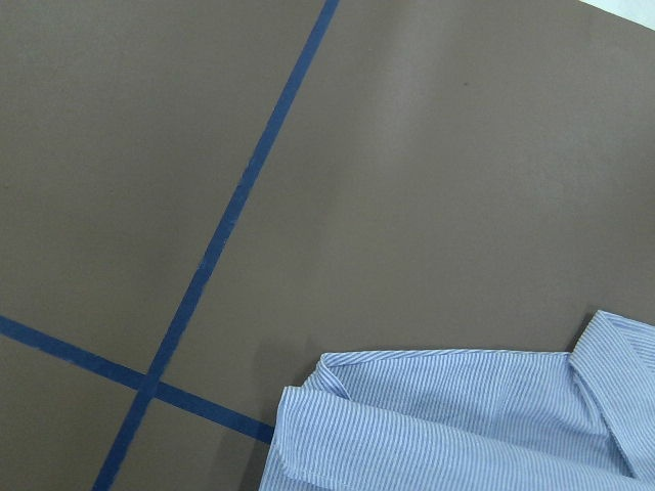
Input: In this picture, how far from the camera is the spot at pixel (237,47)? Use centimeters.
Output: About 35.3 centimeters.
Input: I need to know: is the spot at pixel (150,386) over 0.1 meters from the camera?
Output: Yes.
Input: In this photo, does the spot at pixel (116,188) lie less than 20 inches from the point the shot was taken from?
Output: Yes.
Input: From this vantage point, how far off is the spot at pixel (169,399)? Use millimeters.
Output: It's about 288 millimeters away.
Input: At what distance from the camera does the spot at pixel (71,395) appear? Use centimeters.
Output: Its depth is about 28.4 centimeters.
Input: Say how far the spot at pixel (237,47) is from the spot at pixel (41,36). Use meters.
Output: Around 0.141 meters, point to point.
